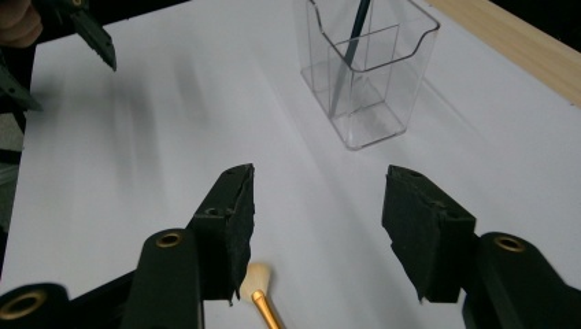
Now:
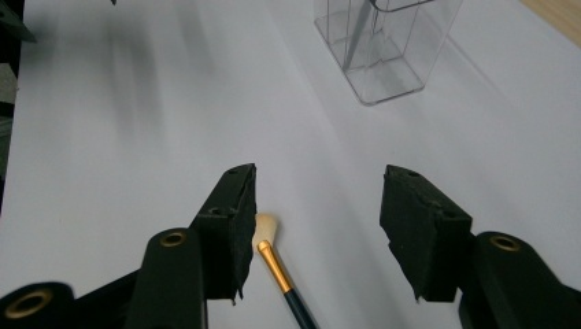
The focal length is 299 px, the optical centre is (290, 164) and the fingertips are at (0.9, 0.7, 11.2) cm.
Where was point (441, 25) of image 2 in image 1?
[417, 68]
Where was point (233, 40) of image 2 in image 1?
[226, 91]
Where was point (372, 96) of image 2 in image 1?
[357, 141]
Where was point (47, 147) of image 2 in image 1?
[50, 200]
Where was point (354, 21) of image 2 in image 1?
[336, 69]
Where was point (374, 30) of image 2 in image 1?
[354, 78]
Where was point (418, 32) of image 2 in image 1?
[396, 77]
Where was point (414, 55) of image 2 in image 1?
[394, 99]
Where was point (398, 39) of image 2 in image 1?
[378, 85]
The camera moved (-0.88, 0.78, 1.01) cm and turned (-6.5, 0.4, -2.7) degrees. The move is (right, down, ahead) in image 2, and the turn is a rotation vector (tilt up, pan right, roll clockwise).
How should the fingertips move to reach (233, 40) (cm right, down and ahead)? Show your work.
Same point in image 1: (226, 91)
Lens distortion: small
Without the rotation = (226, 91) rotated by (6.5, -0.4, 2.7) degrees = (226, 51)
Parallax in y = 51 - 40 = 11 px
Pixels from centre = 51 - 164 = -113 px
Depth = (focal length * move down - pixels from centre * move ahead) / parallax = (299 * 0.78 - (-113) * 1.01) / 11 = (233.22 - (-114.13)) / 11 = 347.35 / 11 = 31.6 cm
Right of the camera = (x - centre x) * depth / focal length = (233 - 290) * 31.6 / 299 = -6.0 cm
Down from the camera = (y - centre y) * depth / focal length = (40 - 164) * 31.6 / 299 = -13.1 cm
From the fingertips = (right, down, depth) - fingertips = (-6.0, -13.1, 31.6) - (0.9, 0.7, 11.2) = (-6.9, -13.8, 20.4) cm
Between the fingers? no
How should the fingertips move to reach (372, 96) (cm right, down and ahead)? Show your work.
Same point in image 1: (357, 141)
Lens distortion: small
Without the rotation = (357, 141) rotated by (6.5, -0.4, 2.7) degrees = (358, 110)
Parallax in x = 358 - 372 = -14 px
Pixels from centre = 358 - 290 = 68 px
Depth = (focal length * move right - pixels from centre * move ahead) / parallax = (299 * (-0.88) - 68 * 1.01) / (-14) = (-263.12 - 68.68) / (-14) = -331.8 / (-14) = 23.7 cm
Right of the camera = (x - centre x) * depth / focal length = (372 - 290) * 23.7 / 299 = 6.5 cm
Down from the camera = (y - centre y) * depth / focal length = (96 - 164) * 23.7 / 299 = -5.4 cm
From the fingertips = (right, down, depth) - fingertips = (6.5, -5.4, 23.7) - (0.9, 0.7, 11.2) = (5.6, -6.1, 12.5) cm
Between the fingers? no
